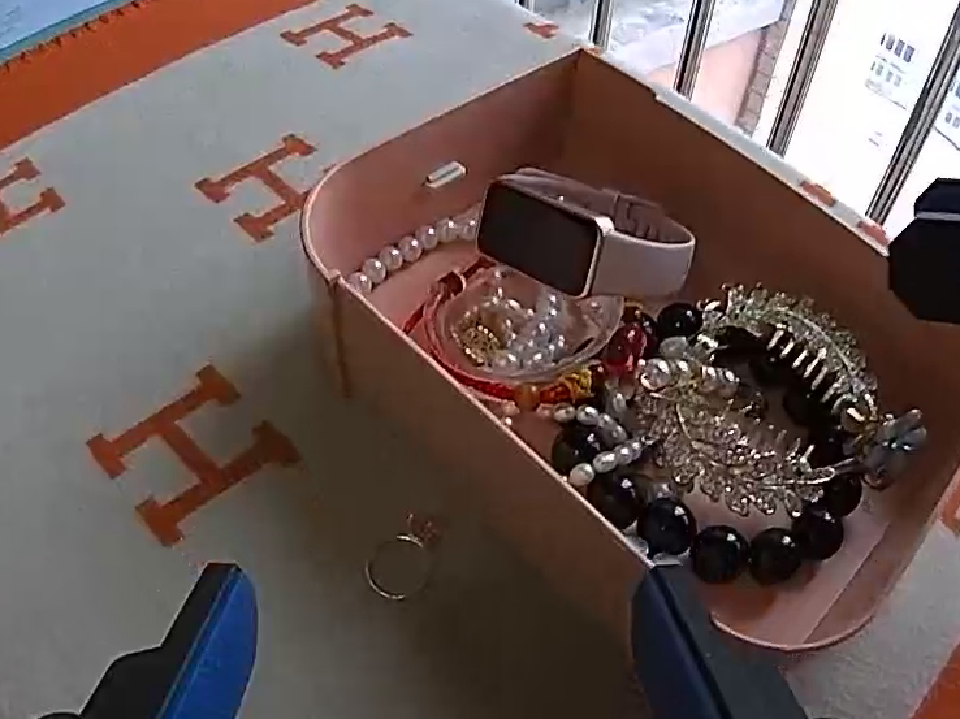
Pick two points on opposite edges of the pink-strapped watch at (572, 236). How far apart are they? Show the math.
Actual span ≈ 6.1 cm
Edge pixels: (482, 212), (689, 269)
Span in the image = √((689 - 482)² + (269 - 212)²) = 215 px
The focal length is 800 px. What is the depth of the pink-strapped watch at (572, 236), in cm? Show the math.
Depth = focal length × actual span / span in the image = 800 × 6.1 / 215 = 22.7 cm
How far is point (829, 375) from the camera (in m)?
0.21
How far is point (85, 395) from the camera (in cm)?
22.7
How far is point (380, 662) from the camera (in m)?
0.18
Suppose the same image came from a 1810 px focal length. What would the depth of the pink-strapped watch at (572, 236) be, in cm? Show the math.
Depth = focal length × actual span / span in the image = 1810 × 6.1 / 215 = 51.4 cm
